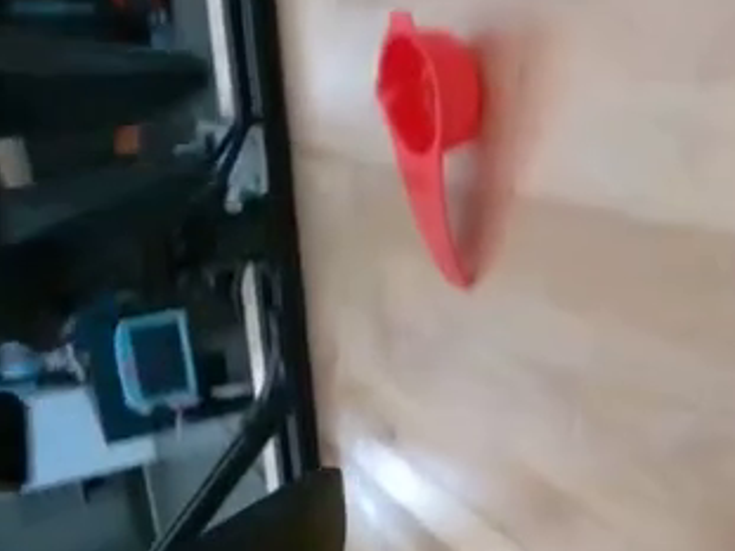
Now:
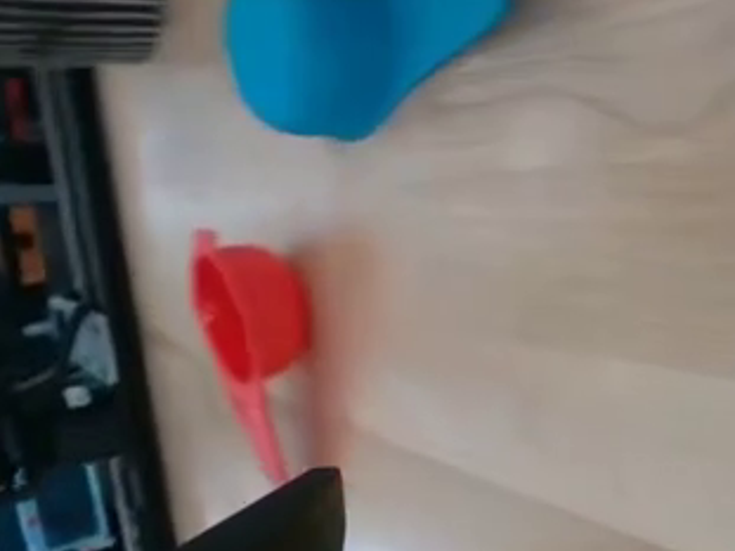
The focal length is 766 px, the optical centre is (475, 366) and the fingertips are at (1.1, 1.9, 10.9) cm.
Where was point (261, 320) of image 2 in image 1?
[448, 92]
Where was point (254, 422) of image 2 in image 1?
[427, 191]
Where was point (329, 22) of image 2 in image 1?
out of view
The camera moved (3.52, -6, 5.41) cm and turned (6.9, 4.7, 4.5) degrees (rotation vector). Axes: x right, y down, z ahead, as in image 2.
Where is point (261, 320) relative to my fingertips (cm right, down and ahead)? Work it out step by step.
In image 1: (448, 92)
Lens distortion: small
Without the rotation = (448, 92) rotated by (-6.9, -4.7, -4.5) degrees = (369, 196)
Shift in y = 196 - 320 = -124 px
Pixels from centre = 196 - 366 = -170 px
Depth = (focal length * move down - pixels from centre * move ahead) / shift = (766 * (-6) - (-170) * 5.41) / (-124) = (-4596 - (-919.7)) / (-124) = -3676.3 / (-124) = 29.6 cm
Right of the camera = (x - centre x) * depth / focal length = (261 - 475) * 29.6 / 766 = -8.3 cm
Down from the camera = (y - centre y) * depth / focal length = (320 - 366) * 29.6 / 766 = -1.8 cm
Offset = (right, down, depth) - fingertips = (-8.3, -1.8, 29.6) - (1.1, 1.9, 10.9) = (-9.4, -3.7, 18.7) cm
Is that point where the fingertips would close? no
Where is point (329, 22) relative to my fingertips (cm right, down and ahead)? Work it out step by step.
In image 1: out of view, so can't triangulate
Estimated depth ≈ 22.3 cm
Right of the camera = (x - centre x) * depth / focal length = (329 - 475) * 22.3 / 766 = -4.3 cm
Down from the camera = (y - centre y) * depth / focal length = (22 - 366) * 22.3 / 766 = -10.0 cm
Offset = (right, down, depth) - fingertips = (-4.3, -10.0, 22.3) - (1.1, 1.9, 10.9) = (-5.4, -11.9, 11.4) cm
Is that point where the fingertips would close? no
